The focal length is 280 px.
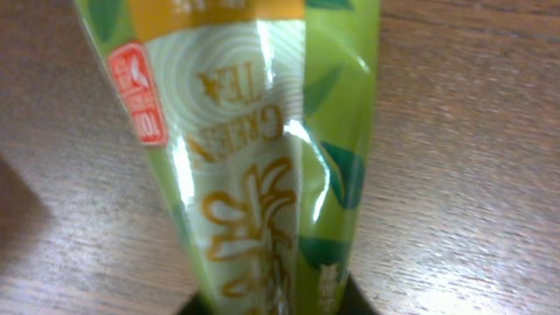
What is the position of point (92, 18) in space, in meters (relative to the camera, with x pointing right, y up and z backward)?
(-0.066, 0.049, -0.100)

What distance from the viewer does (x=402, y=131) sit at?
0.316 feet

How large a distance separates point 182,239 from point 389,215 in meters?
0.08

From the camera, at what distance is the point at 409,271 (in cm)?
10.7

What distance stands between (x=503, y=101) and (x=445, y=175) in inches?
1.14

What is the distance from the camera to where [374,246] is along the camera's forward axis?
0.349 feet

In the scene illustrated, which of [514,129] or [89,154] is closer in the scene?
[514,129]

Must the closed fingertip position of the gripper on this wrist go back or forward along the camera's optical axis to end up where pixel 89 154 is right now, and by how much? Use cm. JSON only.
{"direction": "forward", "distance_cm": 2.0}

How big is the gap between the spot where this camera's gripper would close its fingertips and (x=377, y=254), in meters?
0.04

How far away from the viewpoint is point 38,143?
117 mm

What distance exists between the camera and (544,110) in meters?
0.09

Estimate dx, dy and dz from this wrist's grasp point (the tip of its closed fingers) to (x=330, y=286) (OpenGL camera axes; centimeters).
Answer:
(1.3, 0.4, 2.8)

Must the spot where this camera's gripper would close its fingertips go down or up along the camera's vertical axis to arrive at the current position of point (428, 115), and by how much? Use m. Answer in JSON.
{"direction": "up", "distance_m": 0.048}

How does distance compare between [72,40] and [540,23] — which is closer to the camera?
[540,23]

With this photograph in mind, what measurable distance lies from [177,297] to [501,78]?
0.15 m

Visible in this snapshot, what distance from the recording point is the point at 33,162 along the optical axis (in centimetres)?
11.9

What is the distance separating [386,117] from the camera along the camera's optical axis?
96mm

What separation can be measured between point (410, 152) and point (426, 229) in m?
0.03

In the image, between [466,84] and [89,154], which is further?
[89,154]

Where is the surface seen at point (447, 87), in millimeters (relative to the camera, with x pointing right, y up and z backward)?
(55, 23, -91)

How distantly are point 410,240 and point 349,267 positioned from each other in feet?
0.08

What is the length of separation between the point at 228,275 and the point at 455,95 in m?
0.09

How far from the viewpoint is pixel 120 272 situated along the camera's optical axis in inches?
4.94

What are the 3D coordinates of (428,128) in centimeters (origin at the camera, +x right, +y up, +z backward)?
(5.1, 0.9, -9.5)

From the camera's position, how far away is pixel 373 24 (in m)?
0.09
